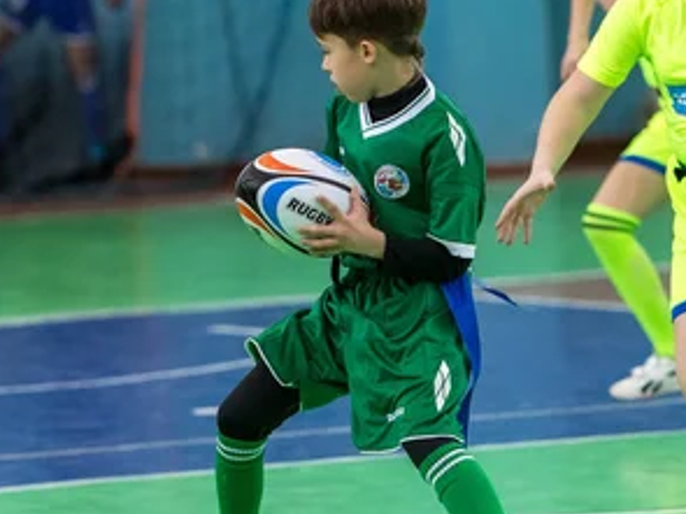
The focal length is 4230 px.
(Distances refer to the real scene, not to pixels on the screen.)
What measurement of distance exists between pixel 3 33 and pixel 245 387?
20.2 m

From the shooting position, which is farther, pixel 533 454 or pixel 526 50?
pixel 526 50

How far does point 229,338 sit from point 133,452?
13.2 ft

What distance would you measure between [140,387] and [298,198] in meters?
7.13

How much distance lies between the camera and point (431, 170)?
9.27m

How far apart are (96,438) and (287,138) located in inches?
668

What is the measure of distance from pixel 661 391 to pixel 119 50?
15479 mm

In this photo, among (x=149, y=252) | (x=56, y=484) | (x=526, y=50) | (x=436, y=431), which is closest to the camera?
(x=436, y=431)

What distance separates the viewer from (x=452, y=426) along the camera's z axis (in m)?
9.24

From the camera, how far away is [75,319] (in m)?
19.7

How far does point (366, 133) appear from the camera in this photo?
943 centimetres

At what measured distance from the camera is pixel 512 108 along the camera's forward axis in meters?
30.6

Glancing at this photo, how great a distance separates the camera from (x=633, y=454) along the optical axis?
1348cm

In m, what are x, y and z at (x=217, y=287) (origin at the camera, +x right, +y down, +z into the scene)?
(-0.63, 0.15, 21.26)

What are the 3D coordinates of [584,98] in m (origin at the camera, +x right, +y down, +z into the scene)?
(0.60, -0.39, 10.49)

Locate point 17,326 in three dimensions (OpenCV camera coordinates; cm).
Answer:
(-150, 32, 1946)

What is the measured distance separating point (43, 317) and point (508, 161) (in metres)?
11.0

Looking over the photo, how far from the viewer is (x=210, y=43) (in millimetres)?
31219

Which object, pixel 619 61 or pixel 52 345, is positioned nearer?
pixel 619 61

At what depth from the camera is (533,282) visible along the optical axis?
20546mm

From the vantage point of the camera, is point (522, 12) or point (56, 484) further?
point (522, 12)

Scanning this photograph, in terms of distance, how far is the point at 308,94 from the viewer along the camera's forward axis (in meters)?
31.6

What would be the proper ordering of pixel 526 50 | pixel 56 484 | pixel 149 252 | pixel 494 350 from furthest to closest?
pixel 526 50 → pixel 149 252 → pixel 494 350 → pixel 56 484
